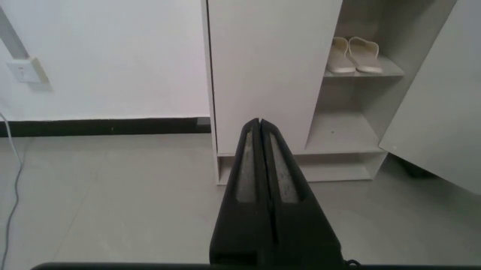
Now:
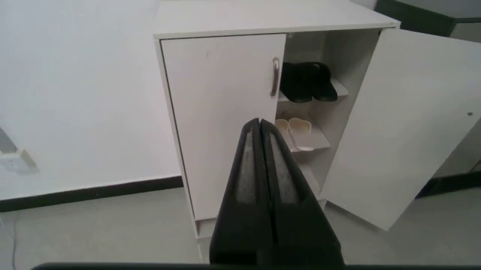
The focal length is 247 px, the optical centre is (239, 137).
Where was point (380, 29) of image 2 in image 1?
out of view
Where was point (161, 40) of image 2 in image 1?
out of view
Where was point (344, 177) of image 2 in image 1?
[425, 112]
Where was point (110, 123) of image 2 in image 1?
[130, 31]
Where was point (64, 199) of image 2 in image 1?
[76, 130]
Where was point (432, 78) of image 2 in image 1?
out of view
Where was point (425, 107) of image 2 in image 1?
out of view
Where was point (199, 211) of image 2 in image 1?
[225, 139]
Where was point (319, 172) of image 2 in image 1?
[382, 116]
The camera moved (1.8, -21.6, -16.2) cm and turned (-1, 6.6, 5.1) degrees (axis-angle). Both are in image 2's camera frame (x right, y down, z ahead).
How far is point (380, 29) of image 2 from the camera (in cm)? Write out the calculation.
Match in image 1: out of view, so can't triangulate
Depth ≈ 49.2 cm
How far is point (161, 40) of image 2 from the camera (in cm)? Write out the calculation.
Match in image 1: out of view, so can't triangulate
Depth ≈ 38.9 cm
